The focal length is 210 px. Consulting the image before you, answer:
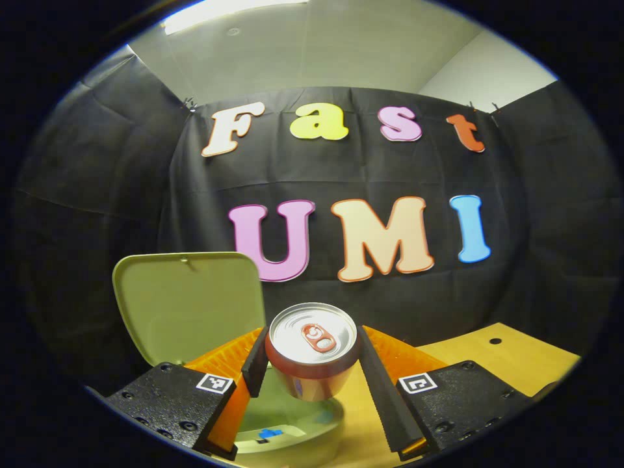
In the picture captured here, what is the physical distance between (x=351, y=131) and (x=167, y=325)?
2.724 ft

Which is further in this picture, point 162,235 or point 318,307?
point 162,235

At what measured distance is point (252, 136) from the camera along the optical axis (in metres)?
0.702

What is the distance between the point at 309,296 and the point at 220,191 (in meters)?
0.514

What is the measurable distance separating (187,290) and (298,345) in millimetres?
164

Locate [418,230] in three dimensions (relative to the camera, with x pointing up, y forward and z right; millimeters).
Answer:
(14, 610, 348)

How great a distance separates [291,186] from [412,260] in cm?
48.1

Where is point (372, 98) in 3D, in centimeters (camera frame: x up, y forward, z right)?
(68.8, 69.7, 26.2)

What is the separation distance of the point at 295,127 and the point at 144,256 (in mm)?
747

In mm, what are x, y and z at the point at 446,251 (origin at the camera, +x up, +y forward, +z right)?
(-68, 590, 456)

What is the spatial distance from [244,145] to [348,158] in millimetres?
401

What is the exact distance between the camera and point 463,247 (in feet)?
1.898

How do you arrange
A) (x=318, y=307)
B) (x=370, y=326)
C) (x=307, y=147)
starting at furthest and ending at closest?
(x=307, y=147)
(x=370, y=326)
(x=318, y=307)

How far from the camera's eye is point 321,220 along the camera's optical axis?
0.638m

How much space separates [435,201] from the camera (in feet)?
2.027

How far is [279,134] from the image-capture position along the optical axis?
27.52 inches

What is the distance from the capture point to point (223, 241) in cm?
65.3

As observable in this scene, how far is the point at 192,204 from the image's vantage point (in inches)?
26.56

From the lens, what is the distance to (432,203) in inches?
24.34

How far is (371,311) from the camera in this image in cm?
60.3

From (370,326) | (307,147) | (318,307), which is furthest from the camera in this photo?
(307,147)
